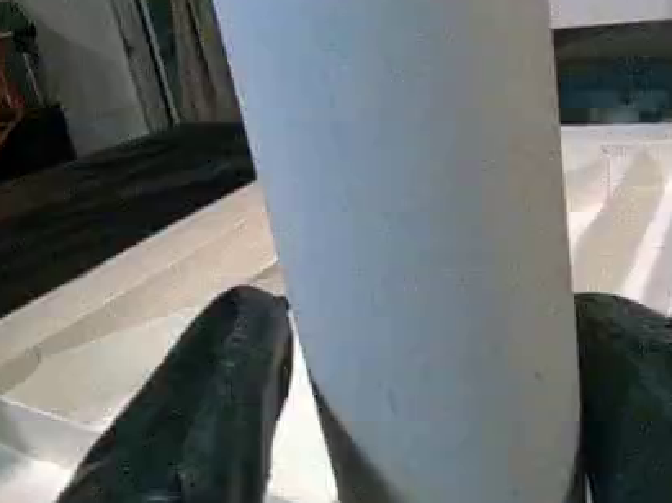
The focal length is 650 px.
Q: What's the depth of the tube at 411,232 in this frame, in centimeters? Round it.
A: Around 6 centimeters.
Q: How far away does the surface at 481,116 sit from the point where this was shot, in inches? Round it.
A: Roughly 2 inches from the viewpoint.
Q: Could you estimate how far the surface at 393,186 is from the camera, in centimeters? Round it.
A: Estimated at 6 centimeters.
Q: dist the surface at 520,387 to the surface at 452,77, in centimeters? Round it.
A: Around 3 centimeters, point to point.
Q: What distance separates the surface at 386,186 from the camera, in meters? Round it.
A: About 0.06 meters from the camera.
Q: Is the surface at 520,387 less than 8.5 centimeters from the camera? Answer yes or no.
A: Yes
